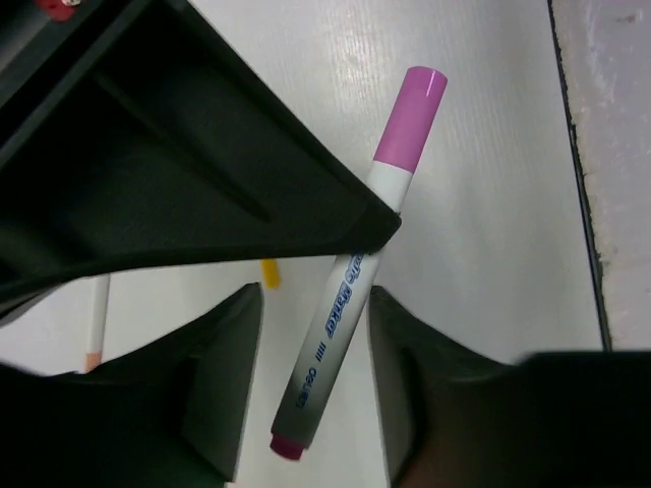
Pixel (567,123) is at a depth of 0.282 m.
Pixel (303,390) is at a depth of 0.115 m.
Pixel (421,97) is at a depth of 0.112 m.
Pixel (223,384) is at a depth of 0.099 m.
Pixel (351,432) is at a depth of 0.348 m.
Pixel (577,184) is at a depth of 0.285 m.
